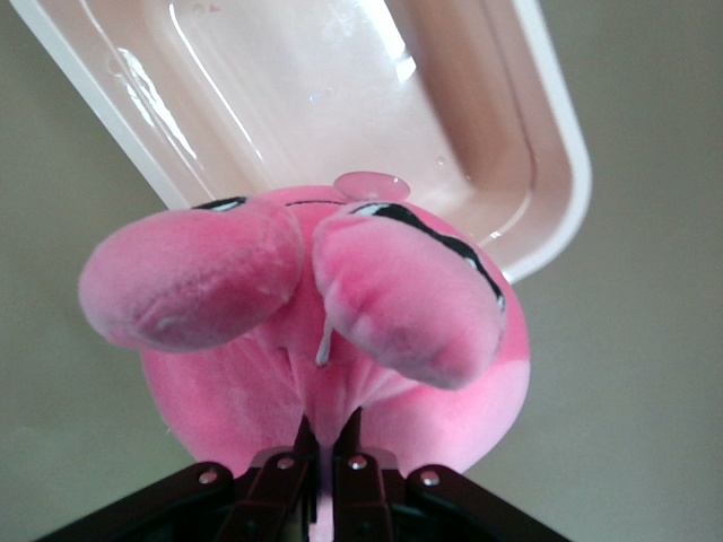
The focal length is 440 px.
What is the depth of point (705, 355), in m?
0.531
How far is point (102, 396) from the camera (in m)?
0.460
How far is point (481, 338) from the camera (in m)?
0.130
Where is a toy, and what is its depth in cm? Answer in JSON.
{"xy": [275, 307], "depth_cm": 14.2}
